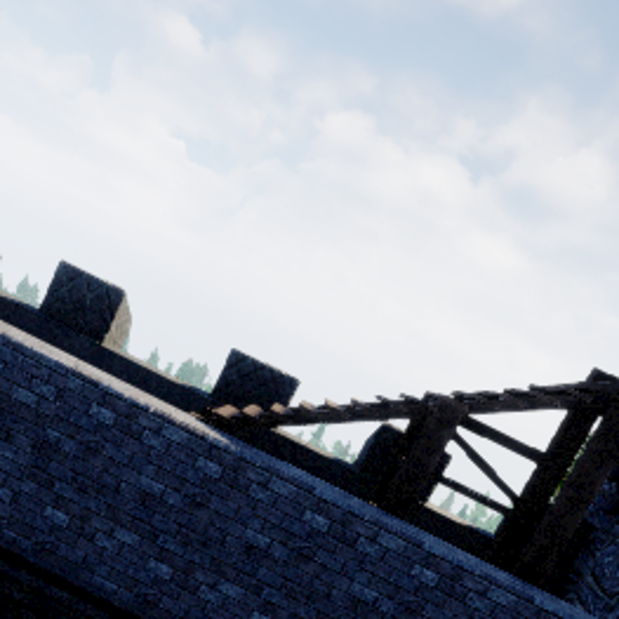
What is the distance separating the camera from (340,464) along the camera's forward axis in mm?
13187

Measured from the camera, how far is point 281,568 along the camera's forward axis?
9143 mm

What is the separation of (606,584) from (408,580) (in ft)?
14.7

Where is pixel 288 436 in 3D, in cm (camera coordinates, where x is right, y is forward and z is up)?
(-40, 1343, -235)

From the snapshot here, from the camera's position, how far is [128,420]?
9322mm

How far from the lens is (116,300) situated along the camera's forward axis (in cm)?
1376

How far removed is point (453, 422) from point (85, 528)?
16.6ft

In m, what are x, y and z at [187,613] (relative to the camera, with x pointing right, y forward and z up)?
(-1.57, 9.10, -3.95)

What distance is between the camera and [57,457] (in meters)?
9.28

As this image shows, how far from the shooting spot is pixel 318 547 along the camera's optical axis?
9168 millimetres

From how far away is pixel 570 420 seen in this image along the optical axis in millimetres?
11664

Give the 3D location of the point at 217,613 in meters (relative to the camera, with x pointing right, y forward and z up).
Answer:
(-1.17, 9.10, -3.93)

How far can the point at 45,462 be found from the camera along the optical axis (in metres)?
9.28

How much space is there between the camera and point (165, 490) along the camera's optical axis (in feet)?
30.3
